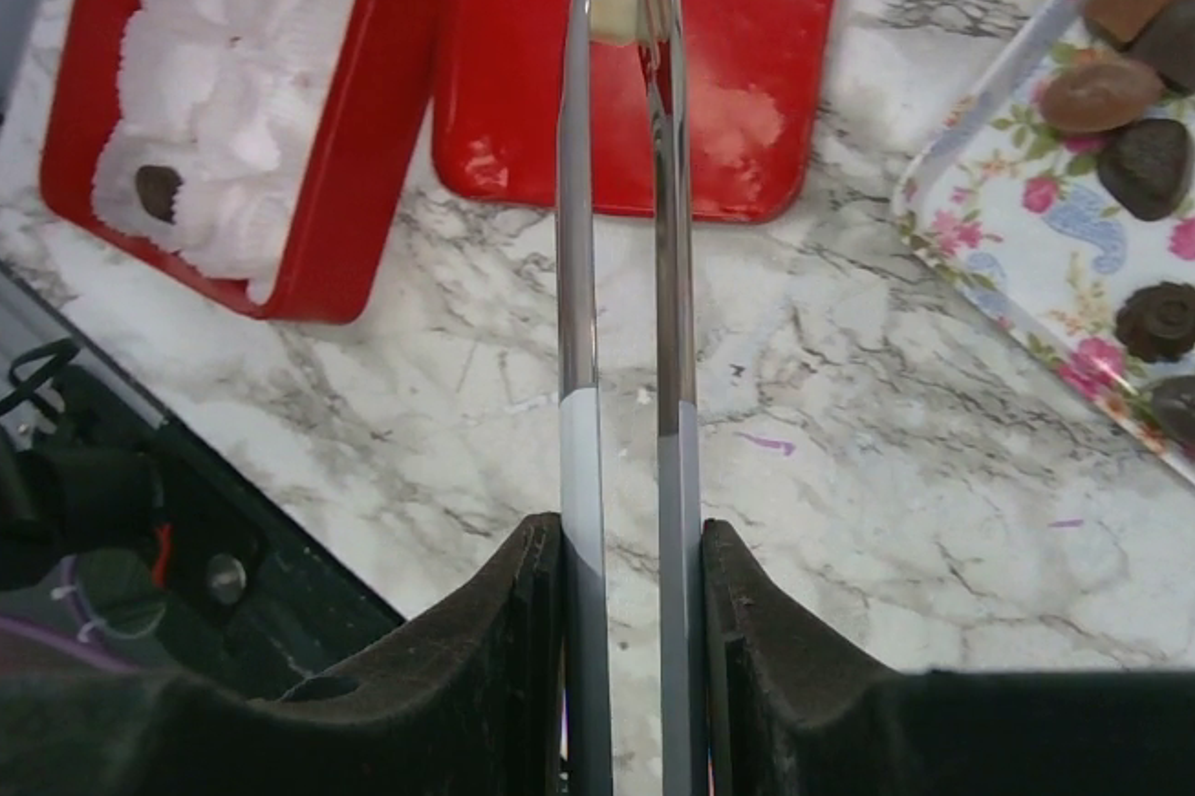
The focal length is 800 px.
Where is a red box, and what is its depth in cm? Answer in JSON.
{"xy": [383, 83], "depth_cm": 36.4}
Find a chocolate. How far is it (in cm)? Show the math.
Position in the image: (1148, 156)
Endpoints: (1119, 132), (1183, 197)
Apparent span = √((1183 - 1119)² + (197 - 132)²) = 91 px
Real span ≈ 3.1 cm
Depth = focal length · real span / apparent span = 800 · 3.1 / 91 = 27.3 cm
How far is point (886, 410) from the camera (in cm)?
32.7
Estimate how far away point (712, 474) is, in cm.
35.6
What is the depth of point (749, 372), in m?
0.35
